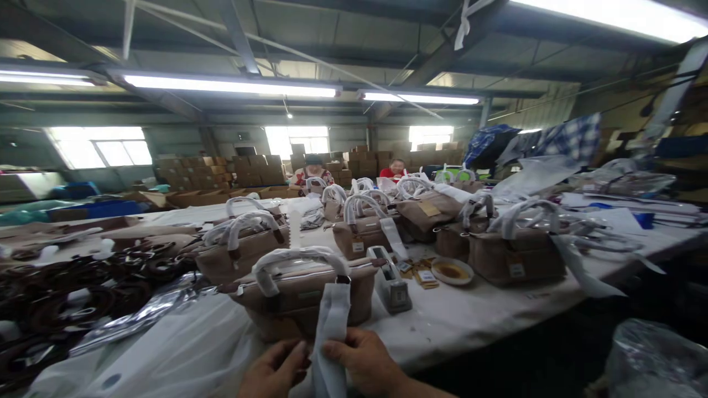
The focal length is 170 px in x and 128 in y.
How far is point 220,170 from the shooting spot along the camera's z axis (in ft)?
21.064

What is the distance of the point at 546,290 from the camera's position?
1.558 feet

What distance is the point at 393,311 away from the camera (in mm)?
430

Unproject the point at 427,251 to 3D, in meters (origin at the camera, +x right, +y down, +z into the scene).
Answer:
(0.305, 0.274, 0.683)

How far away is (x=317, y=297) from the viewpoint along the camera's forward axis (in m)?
0.341

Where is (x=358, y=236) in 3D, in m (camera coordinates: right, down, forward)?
(0.028, 0.181, 0.639)

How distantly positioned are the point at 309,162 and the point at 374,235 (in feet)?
4.755

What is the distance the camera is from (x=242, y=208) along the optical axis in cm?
92.7

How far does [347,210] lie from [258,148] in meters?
7.671

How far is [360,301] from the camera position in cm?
37.1

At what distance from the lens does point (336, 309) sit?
0.296 metres

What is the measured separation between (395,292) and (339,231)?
1.016 feet

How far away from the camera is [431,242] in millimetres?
764

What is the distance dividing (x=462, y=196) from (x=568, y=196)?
1.285 meters

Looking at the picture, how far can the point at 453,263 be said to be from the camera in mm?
566

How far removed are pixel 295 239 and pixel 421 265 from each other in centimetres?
50.2

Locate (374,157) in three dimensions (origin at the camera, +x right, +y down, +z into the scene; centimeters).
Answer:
(100.0, -234.4, 716.5)
